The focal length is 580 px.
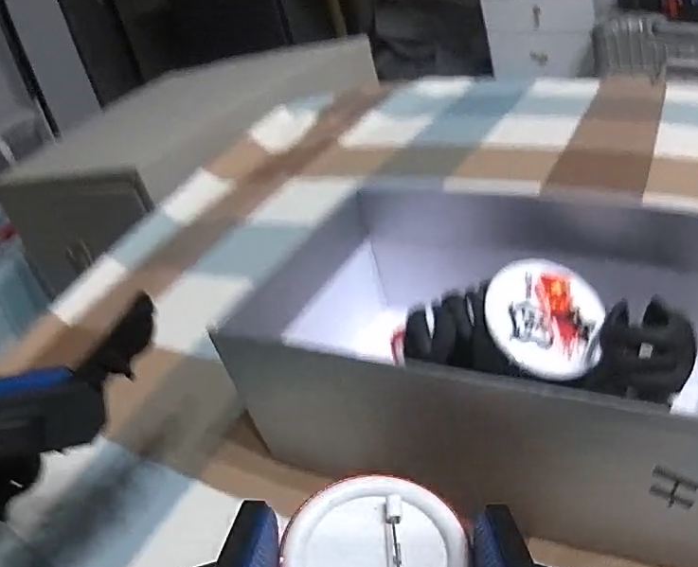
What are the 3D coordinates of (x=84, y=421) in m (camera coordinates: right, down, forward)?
(-0.079, 0.039, 0.158)

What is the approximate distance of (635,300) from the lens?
0.655 feet

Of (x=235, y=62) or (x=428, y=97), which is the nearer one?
(x=428, y=97)

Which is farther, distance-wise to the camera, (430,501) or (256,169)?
(256,169)

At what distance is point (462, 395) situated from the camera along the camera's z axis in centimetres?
13.7

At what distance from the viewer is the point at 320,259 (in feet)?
0.740

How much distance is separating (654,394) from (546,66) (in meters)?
1.674

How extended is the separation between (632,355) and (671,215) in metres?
0.056

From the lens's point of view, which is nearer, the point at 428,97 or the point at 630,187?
the point at 630,187

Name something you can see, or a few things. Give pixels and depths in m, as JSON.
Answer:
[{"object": "round pin badge", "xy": [373, 563], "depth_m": 0.109}, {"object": "box", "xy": [551, 450], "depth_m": 0.132}, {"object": "white pin badge", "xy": [542, 317], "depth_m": 0.176}]

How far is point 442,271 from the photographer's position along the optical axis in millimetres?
241

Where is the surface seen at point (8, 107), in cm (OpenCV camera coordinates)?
(-198.2, -109.7, 290.9)

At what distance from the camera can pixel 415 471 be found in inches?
6.64

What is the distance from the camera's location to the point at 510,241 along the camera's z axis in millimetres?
216

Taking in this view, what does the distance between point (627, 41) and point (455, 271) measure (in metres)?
1.294

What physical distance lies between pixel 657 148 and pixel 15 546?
1.444ft

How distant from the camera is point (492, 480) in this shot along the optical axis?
0.152 metres

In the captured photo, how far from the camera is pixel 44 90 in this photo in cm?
283.2
